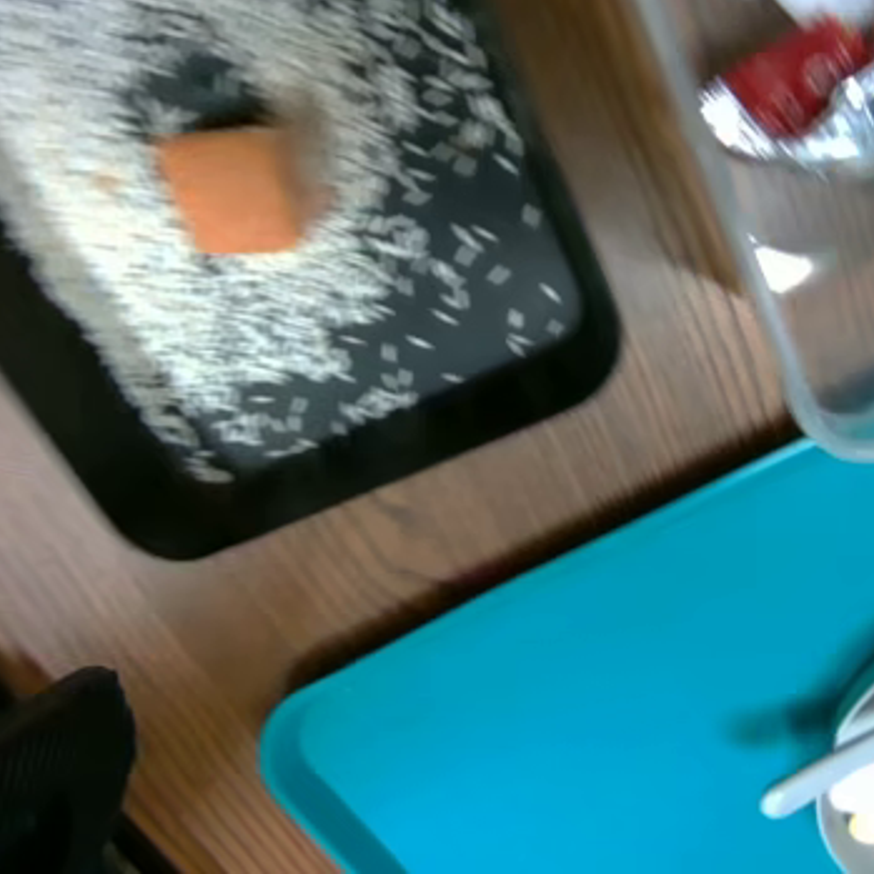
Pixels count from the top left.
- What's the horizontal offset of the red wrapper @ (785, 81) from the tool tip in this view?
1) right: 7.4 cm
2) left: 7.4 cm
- 1
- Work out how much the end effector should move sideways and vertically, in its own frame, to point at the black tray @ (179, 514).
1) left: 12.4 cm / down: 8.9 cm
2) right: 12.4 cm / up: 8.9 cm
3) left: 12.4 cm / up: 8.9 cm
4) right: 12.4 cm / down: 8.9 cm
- 1
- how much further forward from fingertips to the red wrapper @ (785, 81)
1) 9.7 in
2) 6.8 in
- 2
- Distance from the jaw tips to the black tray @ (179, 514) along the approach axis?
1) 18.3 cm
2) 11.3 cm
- 1
